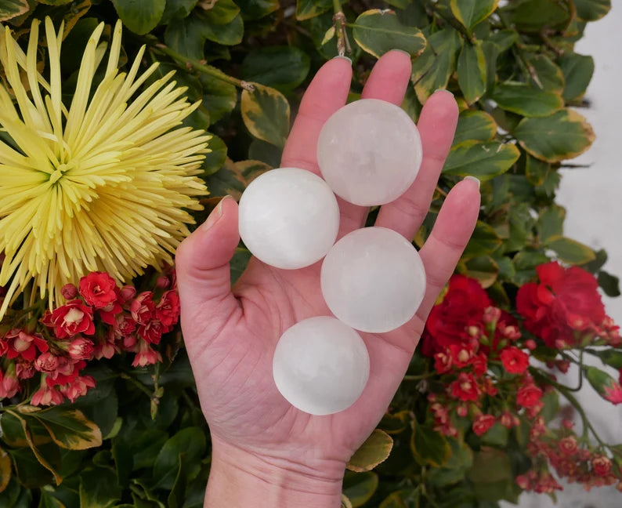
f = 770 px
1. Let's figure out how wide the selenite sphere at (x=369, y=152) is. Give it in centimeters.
about 5.0 cm
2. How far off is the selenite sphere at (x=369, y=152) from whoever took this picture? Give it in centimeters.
about 36.6 cm
